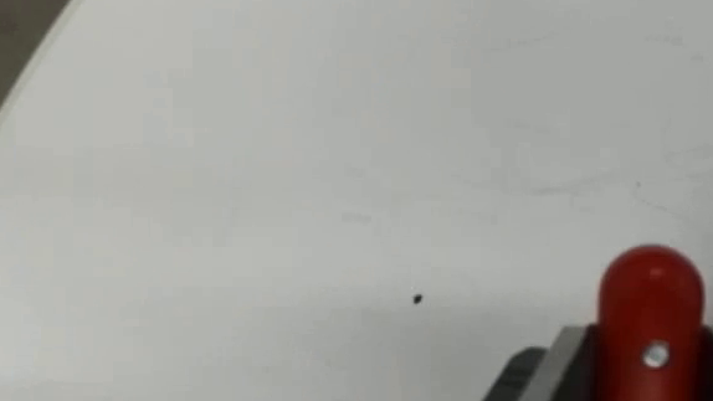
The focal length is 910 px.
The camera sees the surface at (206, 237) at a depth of 273mm.
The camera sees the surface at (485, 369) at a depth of 275mm.
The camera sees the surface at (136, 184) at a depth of 271mm.
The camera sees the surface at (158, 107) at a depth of 266mm.
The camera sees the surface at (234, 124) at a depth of 265mm.
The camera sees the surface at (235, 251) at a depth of 273mm.
